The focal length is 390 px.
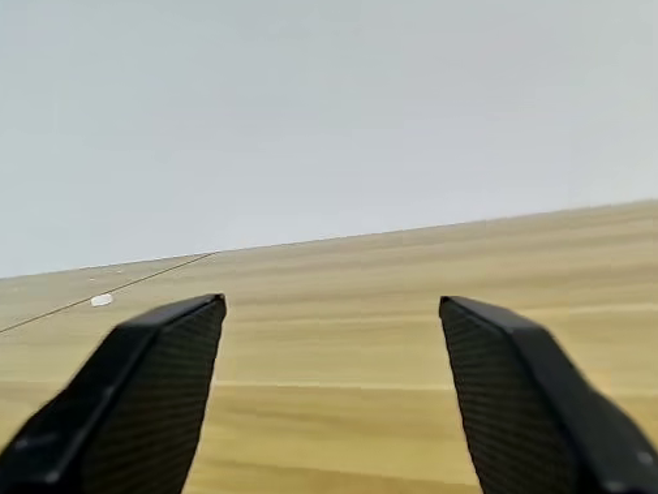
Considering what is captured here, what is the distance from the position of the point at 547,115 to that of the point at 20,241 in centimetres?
95.2

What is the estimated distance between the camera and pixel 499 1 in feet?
1.711

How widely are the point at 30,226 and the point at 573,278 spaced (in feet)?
2.947

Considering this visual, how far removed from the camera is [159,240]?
72.7cm

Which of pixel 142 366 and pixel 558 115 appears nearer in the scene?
pixel 142 366

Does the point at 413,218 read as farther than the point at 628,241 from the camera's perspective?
Yes

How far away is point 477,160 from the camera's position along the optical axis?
58.0cm

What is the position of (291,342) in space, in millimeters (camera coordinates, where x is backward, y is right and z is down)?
(-327, -32, 79)

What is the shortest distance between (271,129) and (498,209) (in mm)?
371

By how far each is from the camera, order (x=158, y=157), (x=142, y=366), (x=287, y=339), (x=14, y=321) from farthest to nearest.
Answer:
(x=158, y=157)
(x=14, y=321)
(x=287, y=339)
(x=142, y=366)

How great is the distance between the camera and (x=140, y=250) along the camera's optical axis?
0.740 m

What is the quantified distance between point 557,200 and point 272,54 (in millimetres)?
470

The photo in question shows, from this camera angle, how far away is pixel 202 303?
3.51 inches

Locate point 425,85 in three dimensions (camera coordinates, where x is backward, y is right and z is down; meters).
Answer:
(-0.570, 0.138, -0.231)

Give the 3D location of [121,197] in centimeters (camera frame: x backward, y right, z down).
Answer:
(-71.6, -37.7, -9.0)

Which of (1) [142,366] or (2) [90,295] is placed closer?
(1) [142,366]

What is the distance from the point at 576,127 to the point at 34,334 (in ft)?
2.366

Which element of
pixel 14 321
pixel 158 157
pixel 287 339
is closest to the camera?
pixel 287 339

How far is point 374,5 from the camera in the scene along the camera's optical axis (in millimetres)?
558

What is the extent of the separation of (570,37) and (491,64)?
0.312 ft

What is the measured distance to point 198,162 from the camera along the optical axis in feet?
2.215

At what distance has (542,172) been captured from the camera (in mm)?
563

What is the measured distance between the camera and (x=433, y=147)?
1.936 ft
